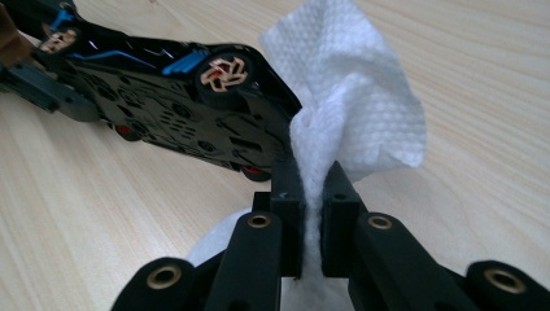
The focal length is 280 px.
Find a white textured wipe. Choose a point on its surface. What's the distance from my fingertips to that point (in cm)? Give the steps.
Where the fingertips would meet: pixel (297, 171), depth ~ 11.2 cm
White textured wipe: pixel (358, 126), depth ~ 10.1 cm
Ahead = object depth - fingertip depth = 10.1 - 11.2 = -1.1 cm
Right of the fingertips ~ 2.1 cm
Down from the fingertips ~ -1.7 cm
Distance = sqrt(ahead**2 + right**2 + down**2) = sqrt((-1.1)**2 + 2.1**2 + (-1.7)**2) = 2.9 cm
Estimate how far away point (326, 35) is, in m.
0.095
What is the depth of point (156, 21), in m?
0.255
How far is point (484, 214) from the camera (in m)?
0.123
